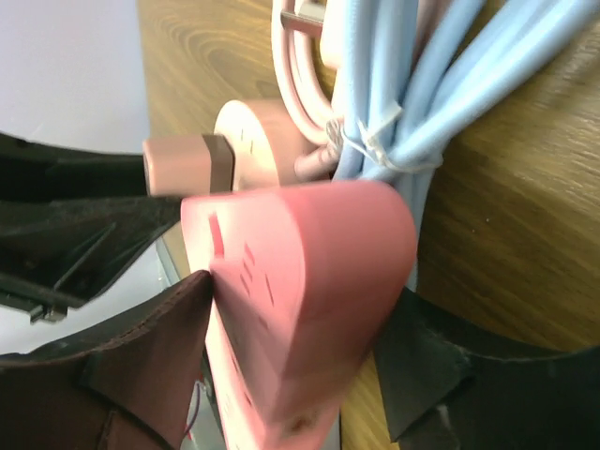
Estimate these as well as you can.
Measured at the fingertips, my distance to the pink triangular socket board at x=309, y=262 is 6.8 cm.
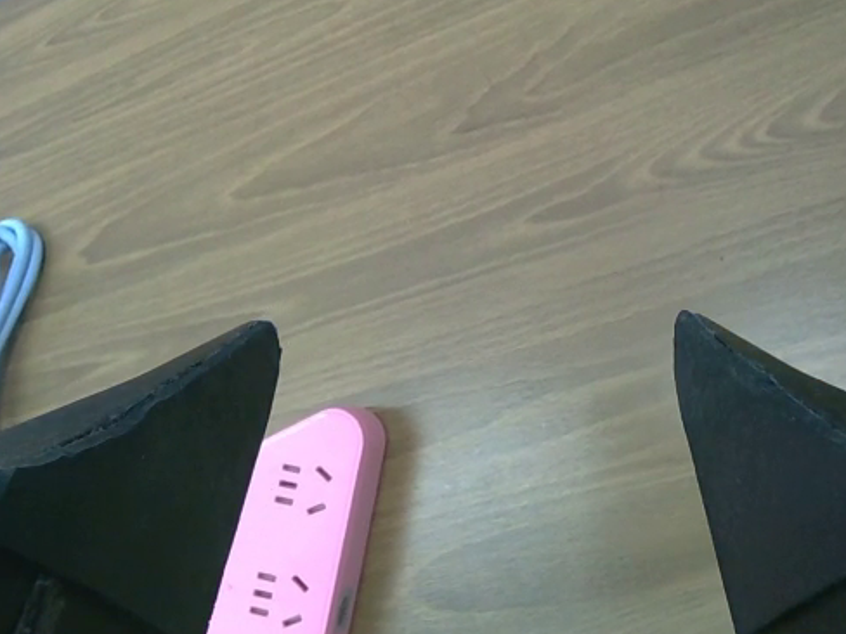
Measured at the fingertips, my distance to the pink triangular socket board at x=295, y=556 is 17.3 cm.
